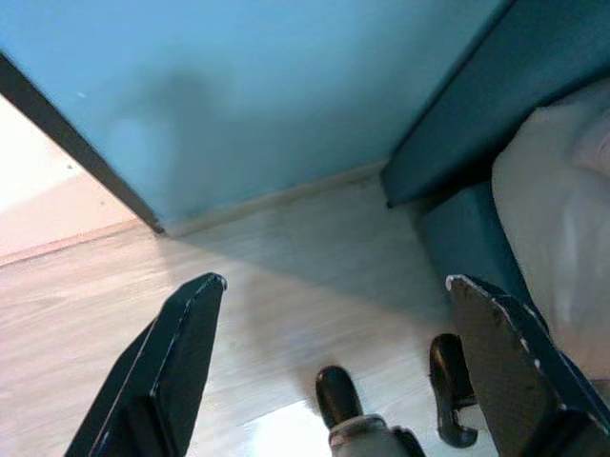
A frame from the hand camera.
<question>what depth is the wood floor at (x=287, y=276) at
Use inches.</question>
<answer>29.7</answer>
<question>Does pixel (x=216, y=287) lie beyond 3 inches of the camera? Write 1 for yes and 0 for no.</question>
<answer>1</answer>
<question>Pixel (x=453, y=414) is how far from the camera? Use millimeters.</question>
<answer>677</answer>
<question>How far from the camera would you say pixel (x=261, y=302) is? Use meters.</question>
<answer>0.734</answer>
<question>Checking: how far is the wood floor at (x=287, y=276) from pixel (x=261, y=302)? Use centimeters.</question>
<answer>6.9</answer>
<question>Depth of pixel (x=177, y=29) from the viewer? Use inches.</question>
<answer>12.9</answer>
